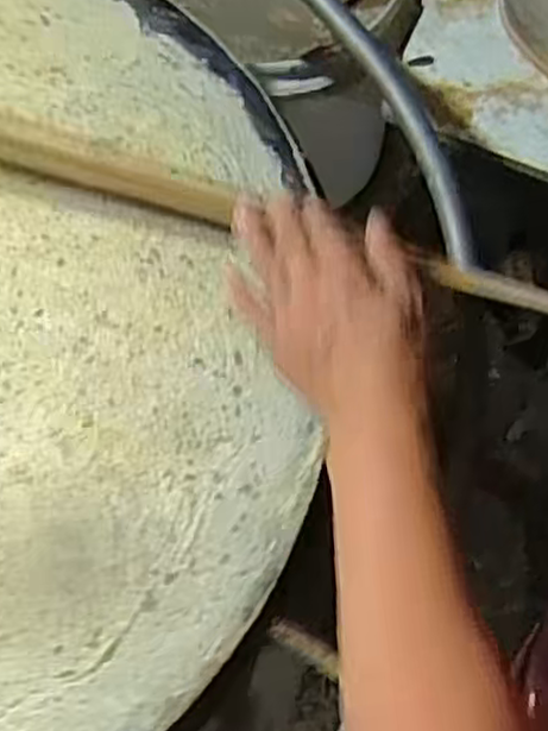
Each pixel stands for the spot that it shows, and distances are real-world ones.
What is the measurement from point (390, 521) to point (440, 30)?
564mm

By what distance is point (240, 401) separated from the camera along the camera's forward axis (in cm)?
51.2

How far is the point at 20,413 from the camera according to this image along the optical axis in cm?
51.9

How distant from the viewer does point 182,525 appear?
19.20 inches

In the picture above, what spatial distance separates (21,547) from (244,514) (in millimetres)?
127

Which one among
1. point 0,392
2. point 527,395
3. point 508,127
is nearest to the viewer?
point 0,392

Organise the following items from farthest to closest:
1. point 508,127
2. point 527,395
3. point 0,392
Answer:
point 527,395
point 508,127
point 0,392

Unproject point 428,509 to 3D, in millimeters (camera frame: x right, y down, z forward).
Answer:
(70, 65, 375)

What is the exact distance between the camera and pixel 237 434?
1.656ft

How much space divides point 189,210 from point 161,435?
0.14 meters

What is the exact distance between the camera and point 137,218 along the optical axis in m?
0.55

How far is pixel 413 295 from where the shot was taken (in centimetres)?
45.0

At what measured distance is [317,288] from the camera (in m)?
0.45

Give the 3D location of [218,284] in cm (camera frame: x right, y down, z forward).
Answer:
(-3.4, -5.0, 53.7)

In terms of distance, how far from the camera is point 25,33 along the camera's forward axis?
0.61 metres

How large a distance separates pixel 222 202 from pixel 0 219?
0.482 feet

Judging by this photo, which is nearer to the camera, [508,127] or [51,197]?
[51,197]

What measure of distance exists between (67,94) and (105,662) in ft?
1.21

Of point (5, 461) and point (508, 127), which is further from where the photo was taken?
point (508, 127)

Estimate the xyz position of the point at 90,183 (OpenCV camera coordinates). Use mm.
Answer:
(-109, -108, 528)

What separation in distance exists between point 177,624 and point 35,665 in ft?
0.26

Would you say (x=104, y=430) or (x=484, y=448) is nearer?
(x=104, y=430)

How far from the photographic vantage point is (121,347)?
0.53m
